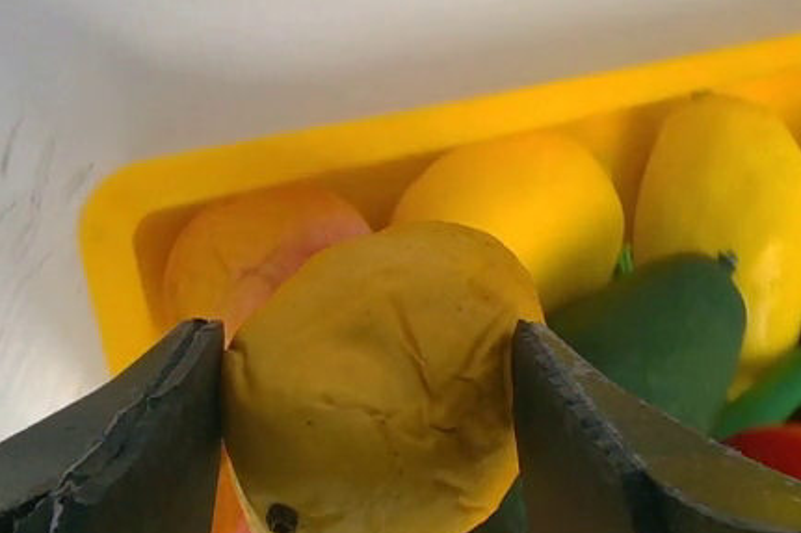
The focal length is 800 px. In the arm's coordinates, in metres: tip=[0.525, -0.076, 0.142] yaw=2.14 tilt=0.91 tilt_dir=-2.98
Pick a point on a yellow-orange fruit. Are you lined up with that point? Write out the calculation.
Yellow-orange fruit: at (372, 383)
Spot straight below the gripper: (361, 349)
Offset right in the image ≈ -0.008 m
Offset up in the image ≈ -0.001 m
Image right, in the arm's axes = (cos(yaw), sin(yaw)) = (cos(2.14), sin(2.14)) = (-0.539, 0.842)
Image up, in the arm's axes = (-sin(yaw), cos(yaw)) = (-0.842, -0.539)
Move = offset right × image right + offset up × image up = -0.008 × (-0.539, 0.842) + (-0.001) × (-0.842, -0.539) = (0.005, -0.006) m
New position = tip + move = (0.525, -0.076) + (0.005, -0.006) = (0.530, -0.082) m
Distance to move = √(0.005² + (-0.006)²) = 0.008 m
Lined up (within 0.02 m)? 0.008 < 0.02, so yes
